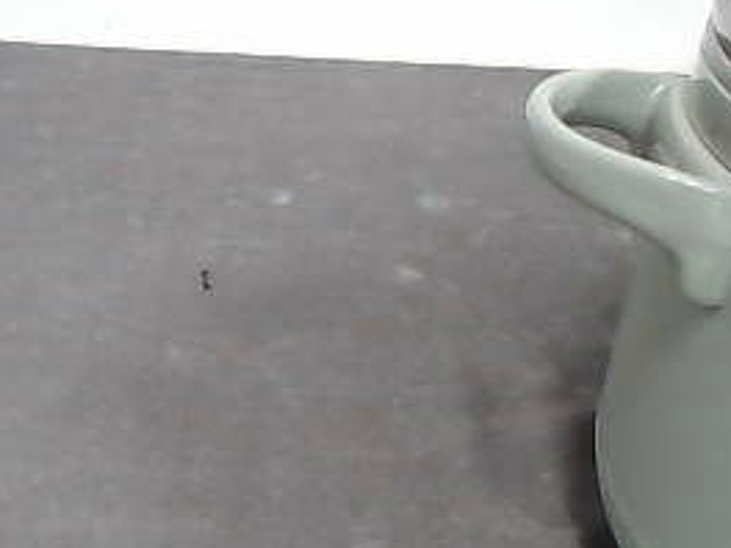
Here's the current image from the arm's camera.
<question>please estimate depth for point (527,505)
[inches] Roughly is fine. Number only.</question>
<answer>14</answer>
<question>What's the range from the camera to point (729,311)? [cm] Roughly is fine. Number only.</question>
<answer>25</answer>
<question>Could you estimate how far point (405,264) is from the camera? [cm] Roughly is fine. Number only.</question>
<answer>50</answer>
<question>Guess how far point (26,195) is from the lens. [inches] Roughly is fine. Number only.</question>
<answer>21</answer>
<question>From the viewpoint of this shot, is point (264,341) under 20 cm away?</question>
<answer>no</answer>
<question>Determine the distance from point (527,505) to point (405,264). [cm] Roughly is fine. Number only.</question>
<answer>16</answer>
